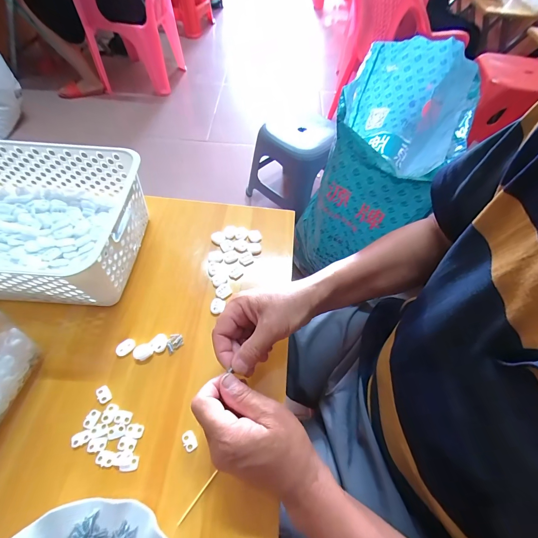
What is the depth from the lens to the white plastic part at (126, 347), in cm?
36.0
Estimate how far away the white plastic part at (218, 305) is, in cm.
39.4
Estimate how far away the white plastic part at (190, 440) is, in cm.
31.0
